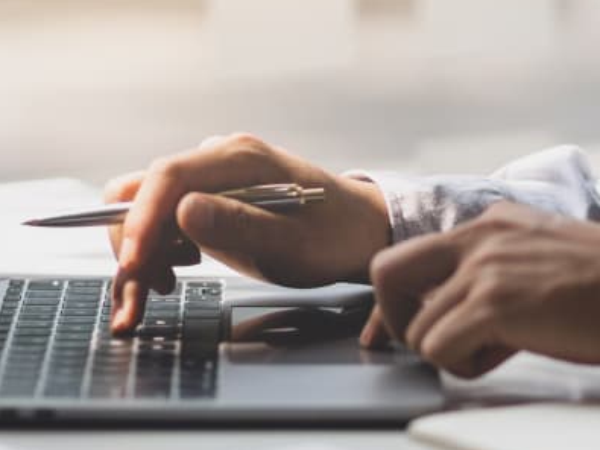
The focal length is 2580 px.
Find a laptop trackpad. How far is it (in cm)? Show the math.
Position in the image: (301, 338)
Edge pixels: (231, 332), (415, 358)
Apparent size = sqrt((415 - 231)^2 + (358 - 332)^2) = 186 px
Real size: about 8.2 cm
Depth = focal length * real size / apparent size = 2580 * 8.2 / 186 = 113.7 cm
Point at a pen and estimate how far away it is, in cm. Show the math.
Position in the image: (248, 193)
Edge pixels: (23, 224), (324, 190)
Apparent size = sqrt((324 - 23)^2 + (224 - 190)^2) = 303 px
Real size: about 14.2 cm
Depth = focal length * real size / apparent size = 2580 * 14.2 / 303 = 120.9 cm
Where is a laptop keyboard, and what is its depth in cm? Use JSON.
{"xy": [88, 351], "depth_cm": 109.9}
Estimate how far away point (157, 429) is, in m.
1.011
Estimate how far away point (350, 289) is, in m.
1.250
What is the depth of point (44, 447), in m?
0.988
